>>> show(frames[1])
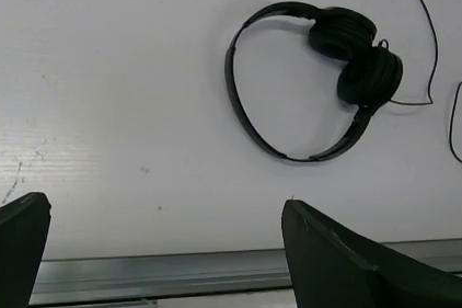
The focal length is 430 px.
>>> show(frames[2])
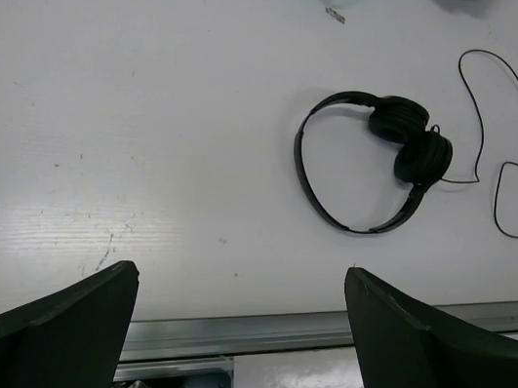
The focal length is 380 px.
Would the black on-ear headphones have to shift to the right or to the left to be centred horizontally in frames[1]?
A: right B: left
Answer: B: left
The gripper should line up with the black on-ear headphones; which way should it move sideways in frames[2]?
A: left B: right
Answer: B: right
